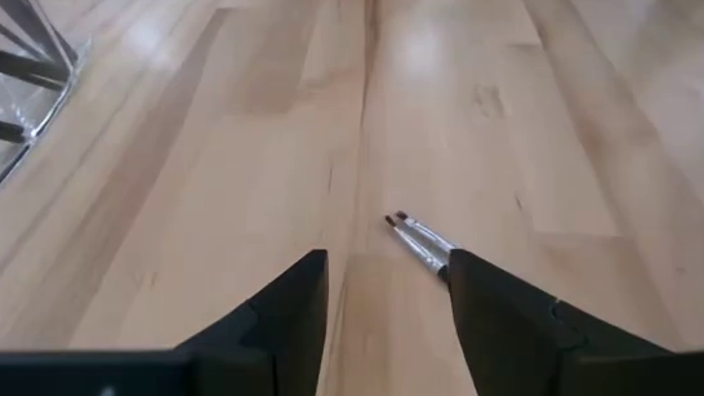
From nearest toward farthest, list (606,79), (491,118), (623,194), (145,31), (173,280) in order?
1. (173,280)
2. (623,194)
3. (491,118)
4. (606,79)
5. (145,31)

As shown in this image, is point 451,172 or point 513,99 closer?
point 451,172

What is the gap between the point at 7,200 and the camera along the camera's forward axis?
229mm

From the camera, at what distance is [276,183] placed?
234 mm

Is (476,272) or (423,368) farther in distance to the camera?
(423,368)

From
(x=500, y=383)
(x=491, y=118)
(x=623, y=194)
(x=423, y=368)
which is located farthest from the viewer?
(x=491, y=118)

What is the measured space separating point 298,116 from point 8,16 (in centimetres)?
19.7

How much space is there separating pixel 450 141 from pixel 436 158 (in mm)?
18

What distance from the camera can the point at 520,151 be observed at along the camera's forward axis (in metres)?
0.25

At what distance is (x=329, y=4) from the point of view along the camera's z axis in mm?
381

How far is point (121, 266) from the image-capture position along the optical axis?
0.20m

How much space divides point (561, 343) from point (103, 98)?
0.32m

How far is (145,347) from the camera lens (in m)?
0.17

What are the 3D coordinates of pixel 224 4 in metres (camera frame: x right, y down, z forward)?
(-0.117, -0.178, 0.383)

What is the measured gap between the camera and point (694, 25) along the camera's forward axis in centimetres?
35.7

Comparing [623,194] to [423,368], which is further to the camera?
[623,194]

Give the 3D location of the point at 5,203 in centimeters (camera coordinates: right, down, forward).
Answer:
(-19.0, 0.3, 22.7)

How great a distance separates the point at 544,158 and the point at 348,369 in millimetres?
167

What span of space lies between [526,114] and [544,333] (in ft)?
0.78

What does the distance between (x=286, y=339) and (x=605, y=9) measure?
17.23 inches

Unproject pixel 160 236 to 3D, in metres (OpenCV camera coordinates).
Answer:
(-0.097, 0.020, 0.210)

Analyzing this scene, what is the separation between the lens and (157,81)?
30.1 cm

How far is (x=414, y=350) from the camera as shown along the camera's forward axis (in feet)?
0.56
